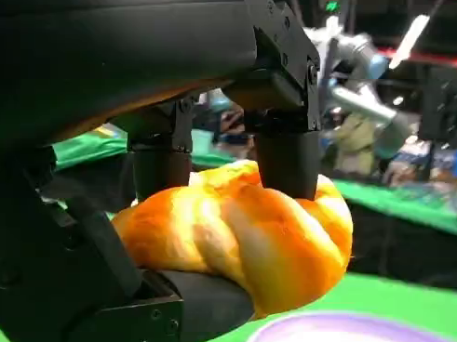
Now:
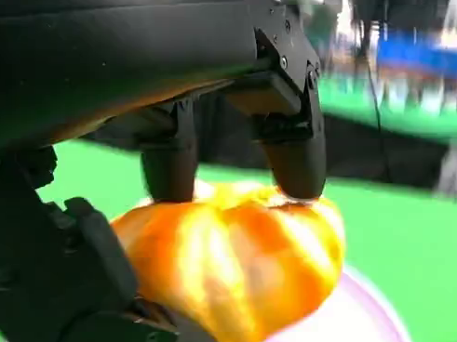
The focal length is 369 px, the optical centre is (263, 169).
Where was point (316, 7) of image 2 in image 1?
[386, 124]
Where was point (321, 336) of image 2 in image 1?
out of view
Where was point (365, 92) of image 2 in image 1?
[443, 204]
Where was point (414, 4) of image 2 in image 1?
out of view
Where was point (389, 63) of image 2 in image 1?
out of view
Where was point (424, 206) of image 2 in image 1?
out of view
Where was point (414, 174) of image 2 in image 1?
out of view
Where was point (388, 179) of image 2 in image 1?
out of view
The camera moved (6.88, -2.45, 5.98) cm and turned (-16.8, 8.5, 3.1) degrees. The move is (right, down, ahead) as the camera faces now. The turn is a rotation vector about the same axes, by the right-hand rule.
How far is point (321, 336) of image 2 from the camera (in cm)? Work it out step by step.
Same point in image 1: out of view, so can't triangulate
Depth: about 21.5 cm
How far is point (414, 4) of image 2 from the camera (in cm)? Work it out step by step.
Same point in image 1: out of view, so can't triangulate
Depth: about 227.3 cm
